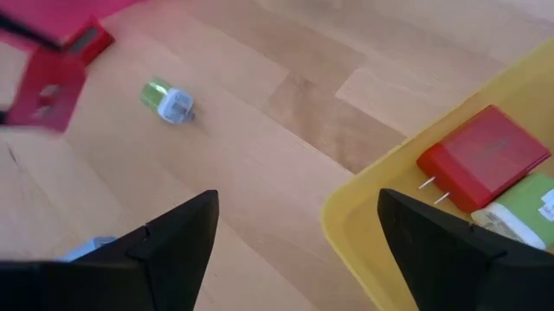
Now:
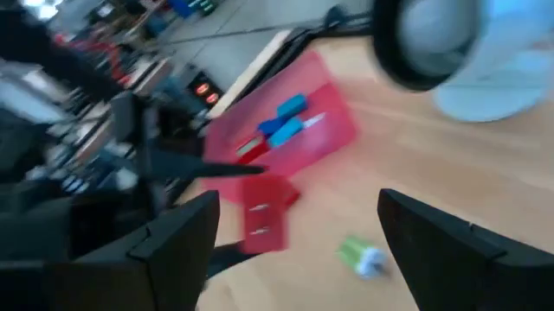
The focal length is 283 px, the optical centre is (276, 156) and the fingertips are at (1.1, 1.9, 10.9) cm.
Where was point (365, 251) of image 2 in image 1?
[168, 92]
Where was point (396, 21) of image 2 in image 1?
out of view
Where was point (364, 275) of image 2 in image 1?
[167, 117]
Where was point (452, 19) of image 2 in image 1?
out of view
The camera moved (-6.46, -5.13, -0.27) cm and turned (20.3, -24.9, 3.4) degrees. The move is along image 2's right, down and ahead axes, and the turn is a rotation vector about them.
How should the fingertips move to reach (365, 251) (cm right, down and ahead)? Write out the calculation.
In image 1: (168, 92)
Lens distortion: small
Corrected for the turn = (168, 92) rotated by (-20.3, 24.9, -3.4) degrees = (297, 198)
Shift in x = 297 - 365 = -68 px
Pixels from centre = 297 - 276 = 21 px
Depth = (focal length * move right - pixels from centre * move ahead) / shift = (283 * (-6.46) - 21 * (-0.27)) / (-68) = (-1828.18 - (-5.67)) / (-68) = -1822.51 / (-68) = 26.8 cm
Right of the camera = (x - centre x) * depth / focal length = (365 - 276) * 26.8 / 283 = 8.4 cm
Down from the camera = (y - centre y) * depth / focal length = (251 - 156) * 26.8 / 283 = 9.0 cm
From the fingertips = (right, down, depth) - fingertips = (8.4, 9.0, 26.8) - (1.1, 1.9, 10.9) = (7.3, 7.1, 15.9) cm
Would closing now pinch that exact spot? no
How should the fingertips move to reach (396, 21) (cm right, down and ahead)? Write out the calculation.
In image 1: out of view, so can't triangulate
Estimated depth ≈ 28.0 cm
Right of the camera ≈ 12.0 cm
Down from the camera ≈ -13.6 cm
From the fingertips = (right, down, depth) - fingertips = (12.0, -13.6, 28.0) - (1.1, 1.9, 10.9) = (10.9, -15.5, 17.1) cm
Would closing now pinch that exact spot? no
